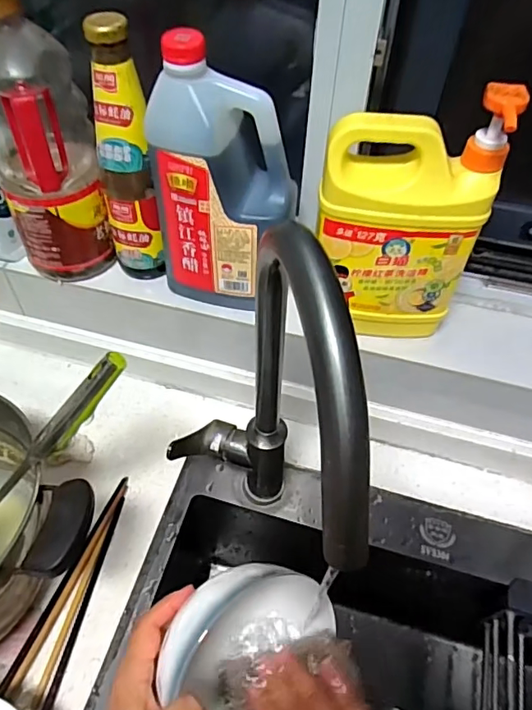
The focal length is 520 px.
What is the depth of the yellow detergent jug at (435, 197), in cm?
47.1
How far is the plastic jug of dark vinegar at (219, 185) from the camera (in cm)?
51.1
